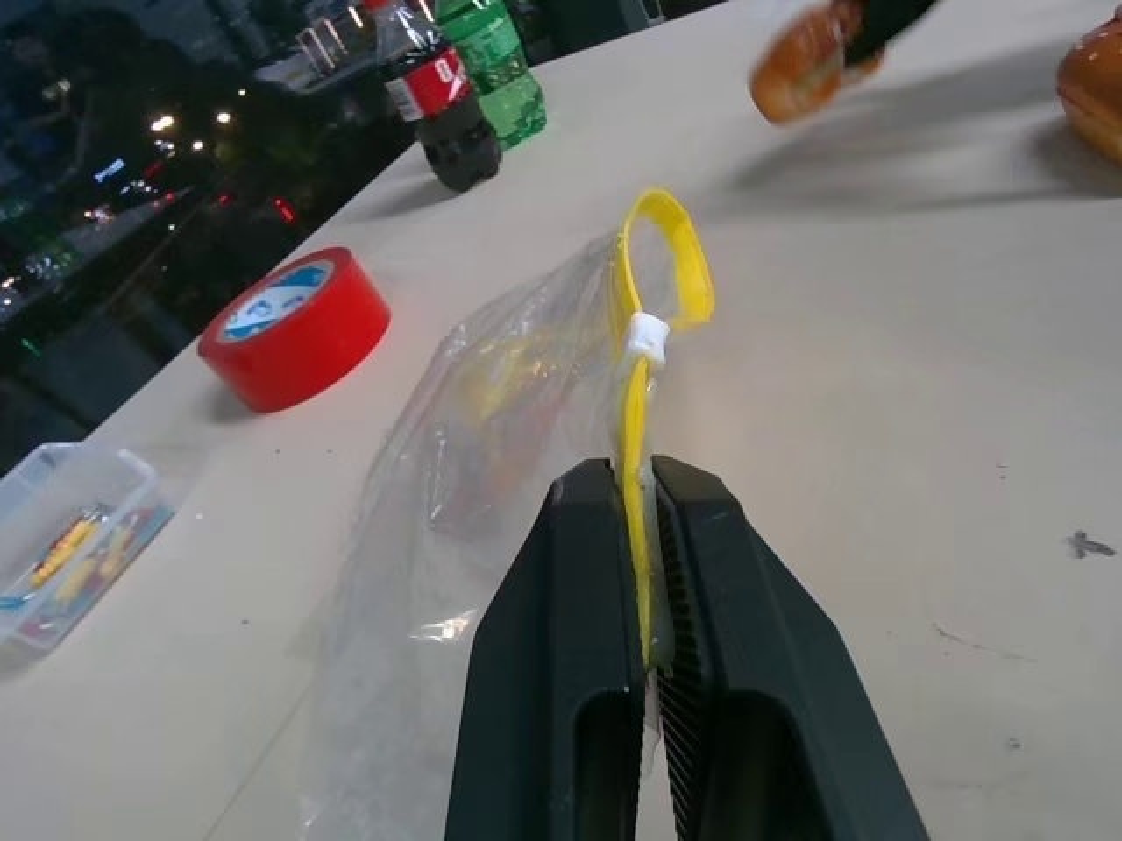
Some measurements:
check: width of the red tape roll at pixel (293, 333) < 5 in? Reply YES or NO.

YES

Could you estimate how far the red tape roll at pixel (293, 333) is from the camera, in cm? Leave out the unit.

38

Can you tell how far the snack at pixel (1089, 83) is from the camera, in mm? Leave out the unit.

240

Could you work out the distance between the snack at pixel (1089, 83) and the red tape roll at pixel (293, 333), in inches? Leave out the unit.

14

